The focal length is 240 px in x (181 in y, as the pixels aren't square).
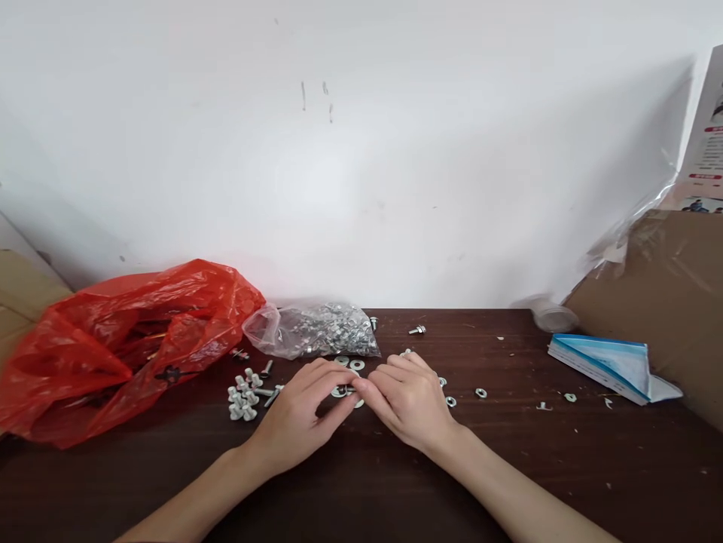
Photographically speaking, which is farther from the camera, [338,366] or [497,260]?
[497,260]

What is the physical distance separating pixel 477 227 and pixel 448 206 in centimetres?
7.1

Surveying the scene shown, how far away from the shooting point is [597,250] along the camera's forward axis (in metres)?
0.43

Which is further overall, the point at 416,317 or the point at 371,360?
the point at 416,317

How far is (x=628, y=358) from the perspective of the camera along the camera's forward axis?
1.041 feet

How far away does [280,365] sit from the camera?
34.9cm

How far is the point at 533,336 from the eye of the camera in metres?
0.43

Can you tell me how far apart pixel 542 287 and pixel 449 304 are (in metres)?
0.20

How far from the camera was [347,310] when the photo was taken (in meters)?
0.41

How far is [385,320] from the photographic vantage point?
45.2 centimetres

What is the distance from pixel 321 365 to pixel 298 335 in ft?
0.56

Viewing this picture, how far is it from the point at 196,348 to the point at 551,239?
572 millimetres

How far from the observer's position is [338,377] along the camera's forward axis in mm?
231

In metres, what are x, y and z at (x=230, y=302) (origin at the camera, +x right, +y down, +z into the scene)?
(-0.172, 0.054, 0.322)

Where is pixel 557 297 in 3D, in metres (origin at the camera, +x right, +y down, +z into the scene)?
(0.419, 0.073, 0.507)

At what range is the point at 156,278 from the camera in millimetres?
329

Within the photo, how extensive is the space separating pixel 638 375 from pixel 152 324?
0.74 meters

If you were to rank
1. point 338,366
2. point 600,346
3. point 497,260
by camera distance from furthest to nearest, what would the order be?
point 497,260 > point 600,346 > point 338,366

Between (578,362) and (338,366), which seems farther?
(578,362)

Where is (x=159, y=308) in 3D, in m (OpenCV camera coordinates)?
(-0.368, 0.090, 0.452)

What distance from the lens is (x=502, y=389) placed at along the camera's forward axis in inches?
12.65

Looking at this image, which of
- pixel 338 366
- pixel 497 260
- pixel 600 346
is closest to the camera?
pixel 338 366

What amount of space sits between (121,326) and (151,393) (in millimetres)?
147
